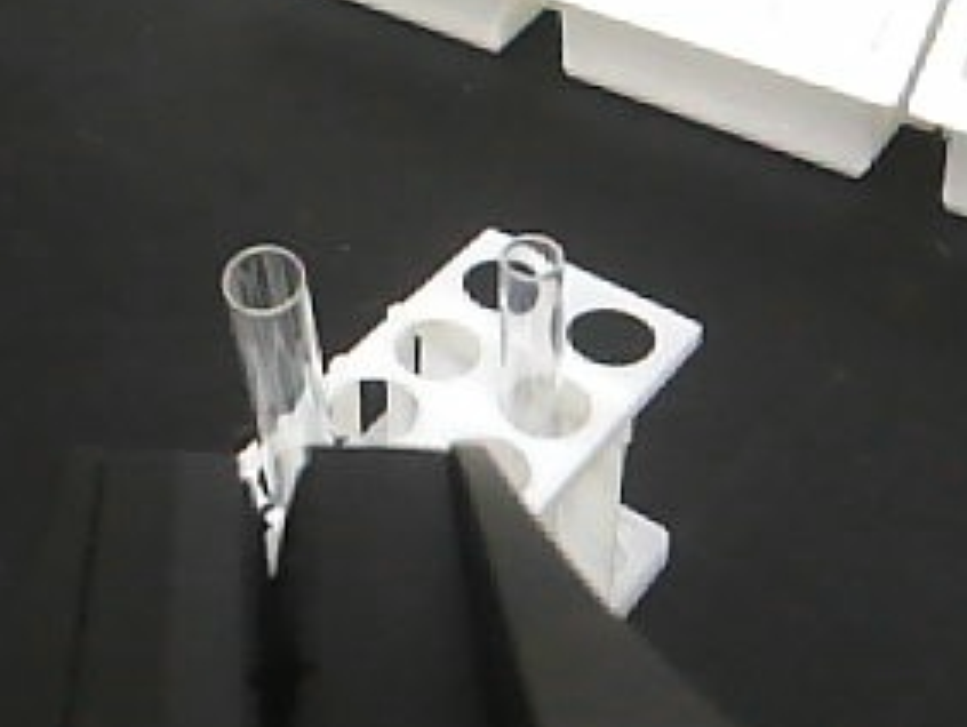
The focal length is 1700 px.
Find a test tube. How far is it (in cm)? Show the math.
Position in the image: (529, 269)
Opposite edges: (531, 234), (531, 430)
Span in pixels = 430 - 234 = 196 px
Real span ≈ 4.9 cm
Depth = focal length · real span / span in pixels = 1700 · 4.9 / 196 = 42.5 cm
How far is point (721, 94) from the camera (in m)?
0.668
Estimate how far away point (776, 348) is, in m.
0.622
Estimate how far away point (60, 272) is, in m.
0.677
